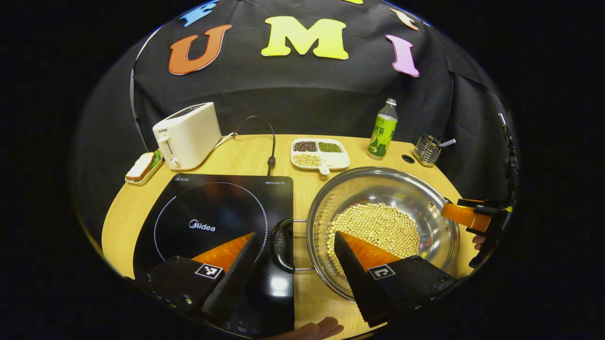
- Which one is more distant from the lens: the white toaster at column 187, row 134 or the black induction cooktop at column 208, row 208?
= white toaster
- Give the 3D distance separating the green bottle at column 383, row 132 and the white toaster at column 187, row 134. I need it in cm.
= 50.7
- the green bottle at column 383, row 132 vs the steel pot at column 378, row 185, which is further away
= green bottle
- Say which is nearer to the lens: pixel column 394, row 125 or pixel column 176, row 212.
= pixel column 176, row 212
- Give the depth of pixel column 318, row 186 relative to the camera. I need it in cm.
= 31.0
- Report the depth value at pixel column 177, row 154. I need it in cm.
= 28.9
